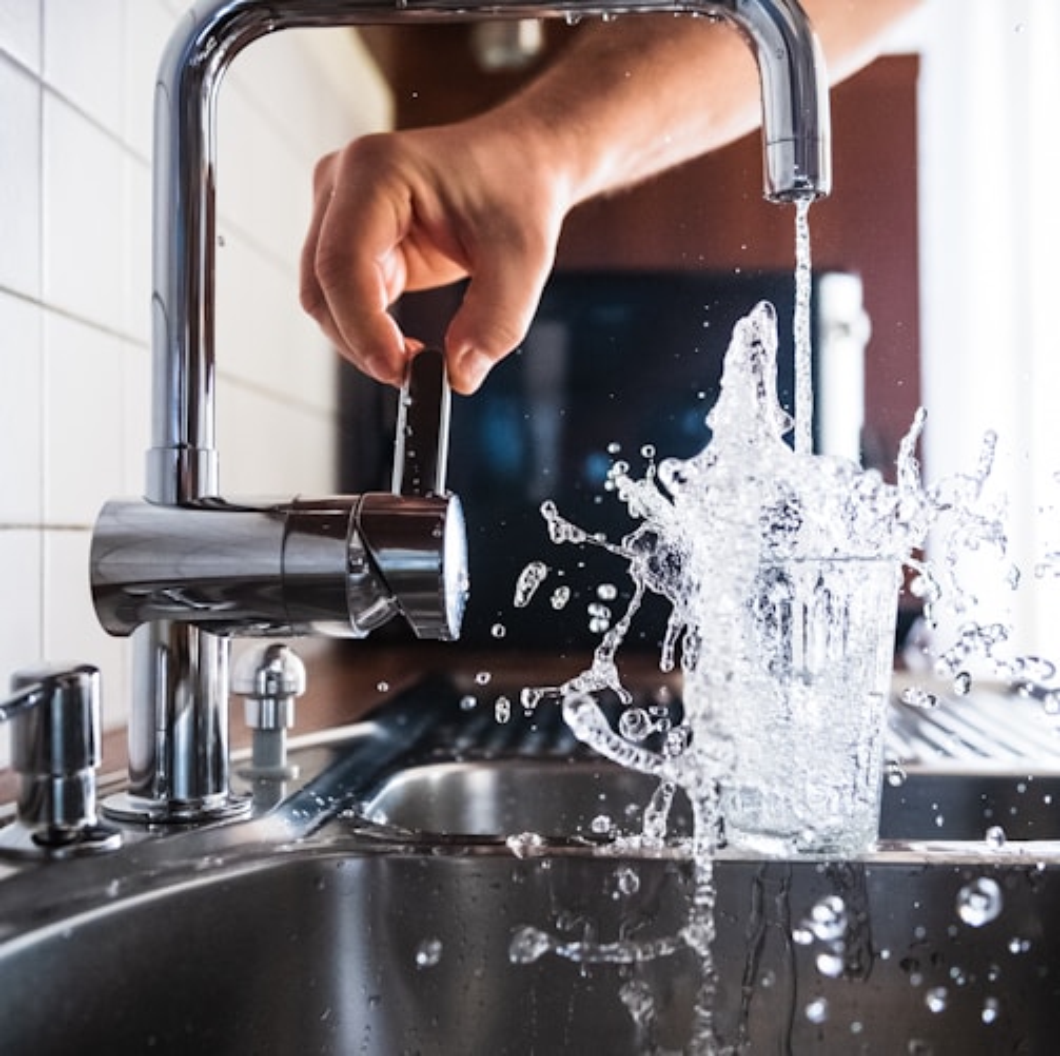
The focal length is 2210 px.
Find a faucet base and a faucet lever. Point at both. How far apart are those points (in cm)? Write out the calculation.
Faucet base: pixel (175, 808), depth ≈ 74.5 cm
Faucet lever: pixel (422, 426), depth ≈ 77.3 cm
Gap in the image plane ≈ 15.3 cm
Depth gap = 77.3 − 74.5 = 2.8 cm
Distance = √(gap in the image plane² + depth gap²) = √(15.3² + 2.8²) = 15.6 cm
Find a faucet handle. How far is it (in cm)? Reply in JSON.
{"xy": [420, 511], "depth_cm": 71.3}
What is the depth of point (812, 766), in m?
0.76
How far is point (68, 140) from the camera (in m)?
0.87
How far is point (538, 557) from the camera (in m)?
1.12
